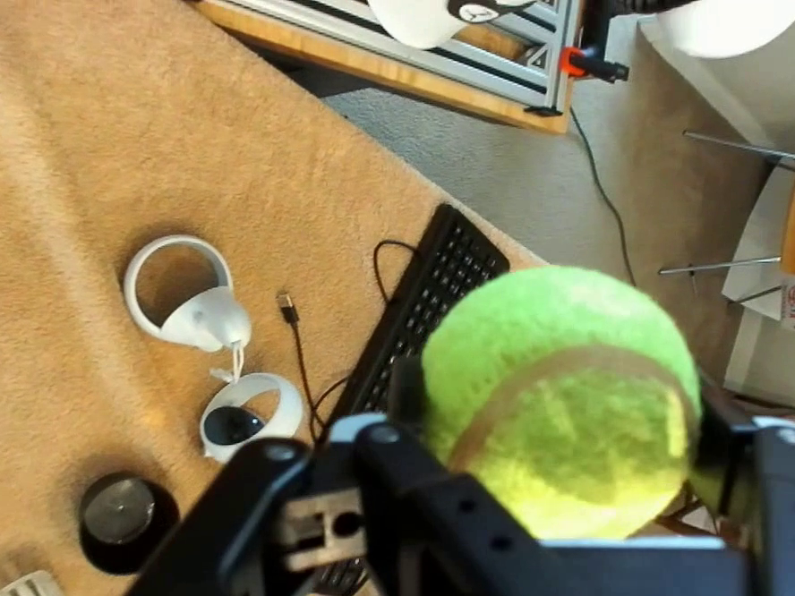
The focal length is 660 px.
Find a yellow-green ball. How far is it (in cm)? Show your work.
Location: (580, 462)
Opposite edges: (457, 306), (679, 488)
Size in pixels = sqrt((679 - 457)**2 + (488 - 306)**2) = 287 px
Physical size ~ 6.2 cm
Distance from the camera = focal length * physical size / size in pixels = 660 * 6.2 / 287 = 14.3 cm
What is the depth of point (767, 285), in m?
2.70
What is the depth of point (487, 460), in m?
0.13
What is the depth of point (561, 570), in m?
0.08
